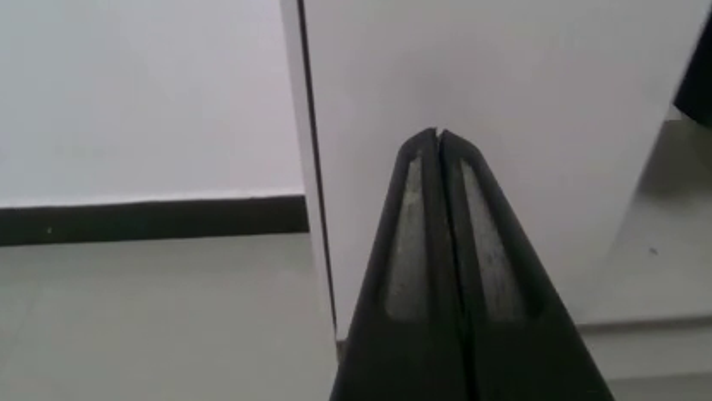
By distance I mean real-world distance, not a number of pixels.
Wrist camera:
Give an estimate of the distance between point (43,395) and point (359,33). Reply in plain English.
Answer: Measured point to point, point (43,395) and point (359,33) are 646 millimetres apart.
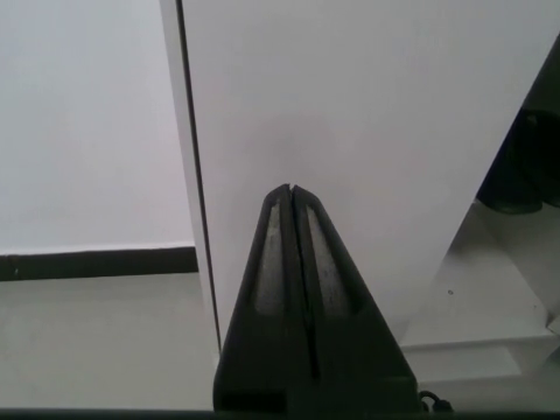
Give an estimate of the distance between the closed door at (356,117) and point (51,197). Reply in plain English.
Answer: Measured point to point, the closed door at (356,117) and point (51,197) are 595 millimetres apart.
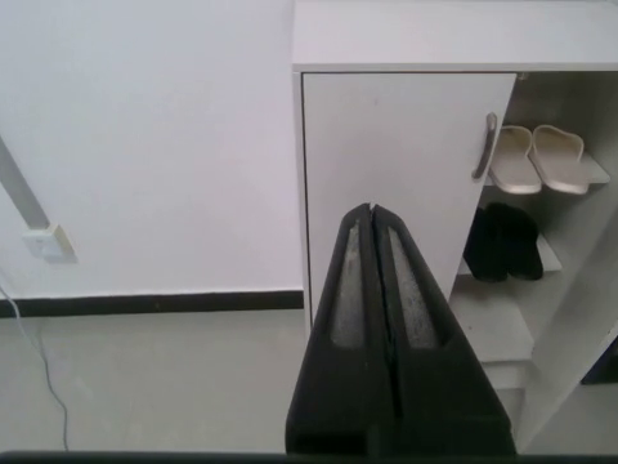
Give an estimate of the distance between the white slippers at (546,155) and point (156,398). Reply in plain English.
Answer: Measured point to point, the white slippers at (546,155) and point (156,398) are 1012 millimetres apart.
